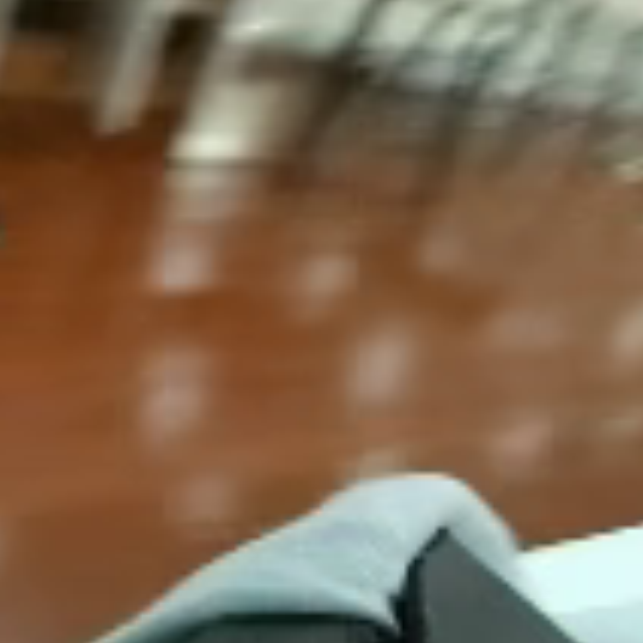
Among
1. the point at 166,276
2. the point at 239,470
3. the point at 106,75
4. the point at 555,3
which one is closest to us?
the point at 239,470

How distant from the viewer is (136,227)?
265.3cm

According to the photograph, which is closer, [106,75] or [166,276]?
[166,276]

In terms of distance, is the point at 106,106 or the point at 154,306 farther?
the point at 106,106

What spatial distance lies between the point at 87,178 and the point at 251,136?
0.612 metres

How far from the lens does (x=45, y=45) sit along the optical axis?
9.303ft

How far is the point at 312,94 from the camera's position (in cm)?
329.5

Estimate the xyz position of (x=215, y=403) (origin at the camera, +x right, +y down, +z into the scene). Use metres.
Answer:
(-0.165, 0.128, 2.294)

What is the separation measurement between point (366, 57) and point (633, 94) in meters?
1.041

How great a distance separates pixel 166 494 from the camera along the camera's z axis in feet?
6.711

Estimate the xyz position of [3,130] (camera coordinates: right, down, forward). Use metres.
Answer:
(-0.586, -0.353, 2.734)

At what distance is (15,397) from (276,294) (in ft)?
2.325

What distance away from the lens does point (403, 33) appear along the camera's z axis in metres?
3.362

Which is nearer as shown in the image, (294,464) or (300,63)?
(294,464)

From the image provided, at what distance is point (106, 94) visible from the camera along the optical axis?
2957 millimetres

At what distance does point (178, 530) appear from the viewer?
6.509 feet

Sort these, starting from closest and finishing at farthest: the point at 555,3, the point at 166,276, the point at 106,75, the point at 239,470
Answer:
the point at 239,470 < the point at 166,276 < the point at 106,75 < the point at 555,3

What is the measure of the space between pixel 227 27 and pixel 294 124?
0.361 m

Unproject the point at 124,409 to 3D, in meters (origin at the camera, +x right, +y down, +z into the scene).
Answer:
(-0.290, 0.130, 2.171)

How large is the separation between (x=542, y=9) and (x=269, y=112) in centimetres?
81.4

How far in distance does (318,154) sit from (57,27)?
0.684 m

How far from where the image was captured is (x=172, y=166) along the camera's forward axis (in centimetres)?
292.1

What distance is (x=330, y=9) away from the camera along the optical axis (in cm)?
317.0
